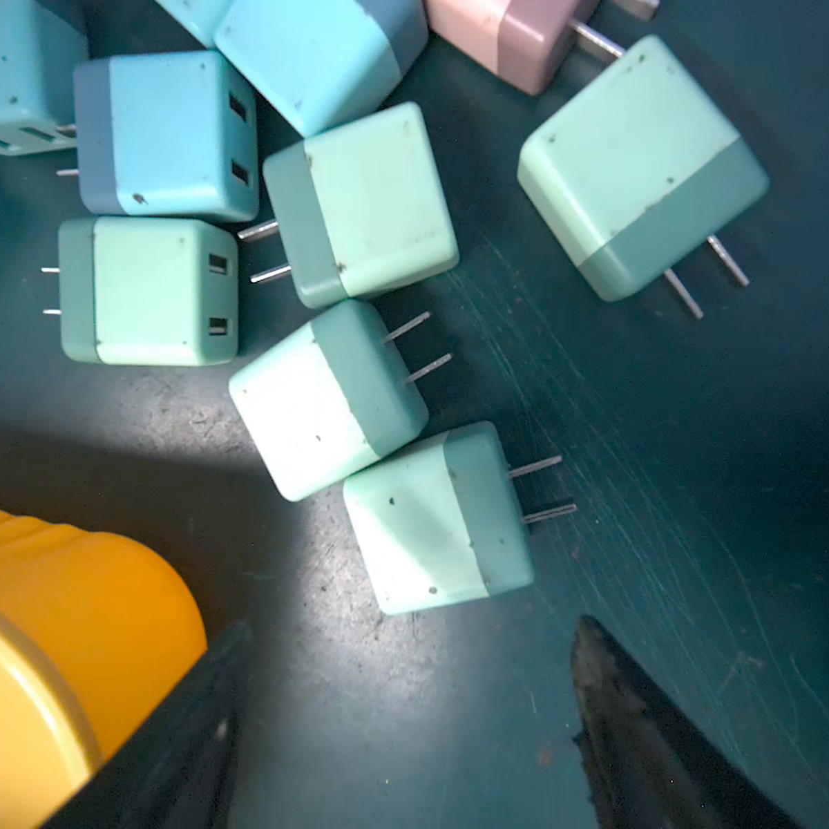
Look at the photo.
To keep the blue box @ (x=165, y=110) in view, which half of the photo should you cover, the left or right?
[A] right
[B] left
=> [A]
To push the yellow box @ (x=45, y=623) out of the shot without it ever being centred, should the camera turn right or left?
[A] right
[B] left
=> [A]
